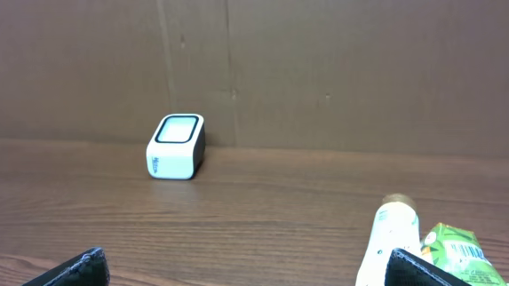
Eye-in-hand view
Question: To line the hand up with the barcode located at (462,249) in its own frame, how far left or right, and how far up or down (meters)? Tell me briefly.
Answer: The gripper should go 0.204 m right and 0.119 m down.

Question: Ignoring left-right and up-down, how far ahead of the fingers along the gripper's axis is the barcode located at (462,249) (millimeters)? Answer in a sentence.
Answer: Along where the gripper points, the separation between its tips and the barcode located at (462,249) is 140 mm.

